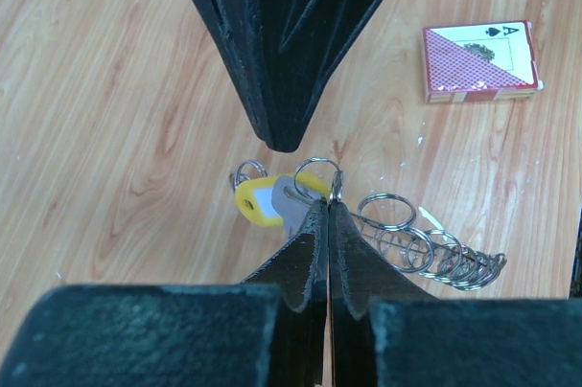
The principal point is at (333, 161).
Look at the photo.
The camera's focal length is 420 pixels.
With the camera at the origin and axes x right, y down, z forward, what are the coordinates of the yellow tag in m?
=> (-0.033, 0.012, 0.171)
